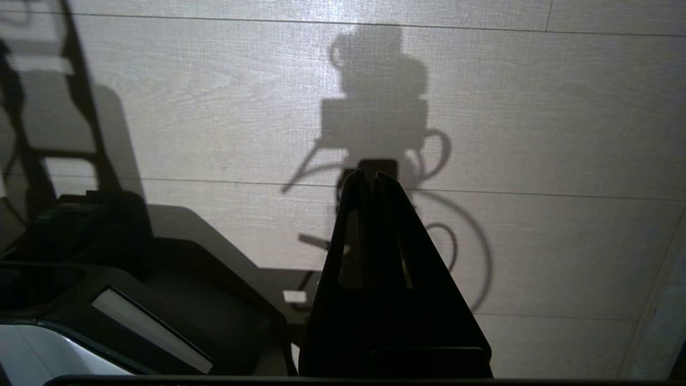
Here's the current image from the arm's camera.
**Question:** distance from camera to pixel [426, 109] (cm)? Tell me briefly.
**Answer:** Approximately 41.7 cm.

**Question:** Is the gap between the camera and pixel [642, 174] smaller than 60 cm? (Y/N)
**Answer:** Y.

**Question:** Report the depth value at pixel [298, 51]. In cm, please. Tell me briefly.
**Answer:** I'd estimate 39.7 cm.

